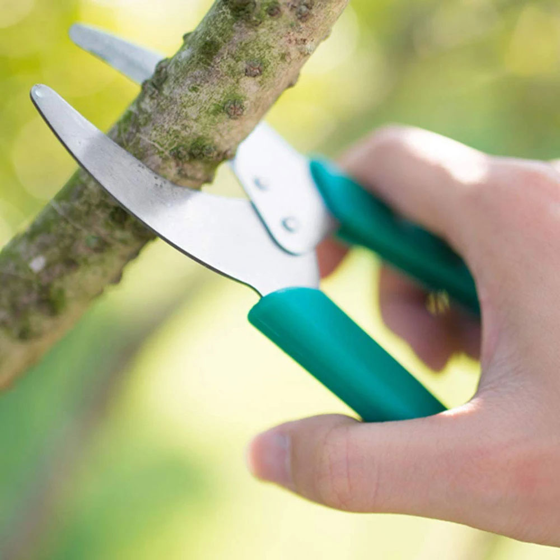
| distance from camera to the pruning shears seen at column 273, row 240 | 9.9 inches |
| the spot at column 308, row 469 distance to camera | 9.1 inches |
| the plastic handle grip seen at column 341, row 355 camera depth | 9.1 inches |
